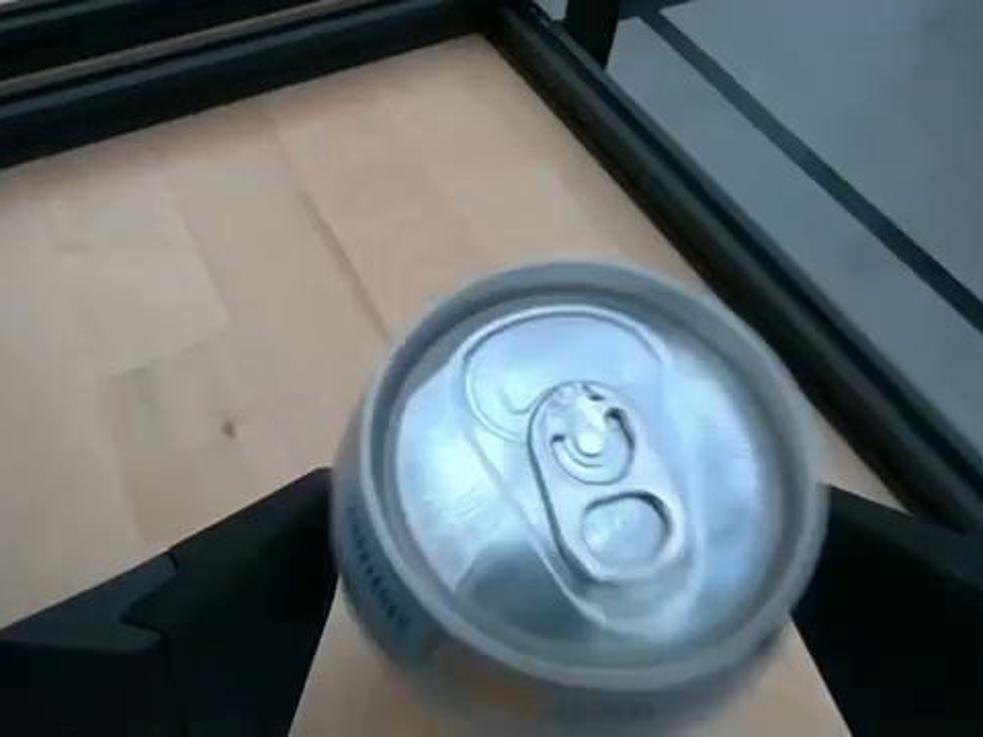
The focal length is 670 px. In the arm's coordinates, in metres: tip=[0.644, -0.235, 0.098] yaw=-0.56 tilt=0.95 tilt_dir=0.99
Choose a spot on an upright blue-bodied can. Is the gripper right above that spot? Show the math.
Upright blue-bodied can: pixel (580, 488)
Spot straight below the gripper: (554, 483)
Error right in the image ≈ -0.001 m
Error up in the image ≈ -0.014 m
Image right, in the arm's axes = (cos(yaw), sin(yaw)) = (cos(-0.56), sin(-0.56)) = (0.847, -0.531)
Image up, in the arm's axes = (-sin(yaw), cos(yaw)) = (0.531, 0.847)
Move = error right × image right + error up × image up = -0.001 × (0.847, -0.531) + (-0.014) × (0.531, 0.847) = (-0.008, -0.011) m
New position = tip + move = (0.644, -0.235) + (-0.008, -0.011) = (0.636, -0.246) m
Distance to move = √((-0.008)² + (-0.011)²) = 0.014 m
Lined up (within 0.02 m)? 0.014 < 0.02, so yes
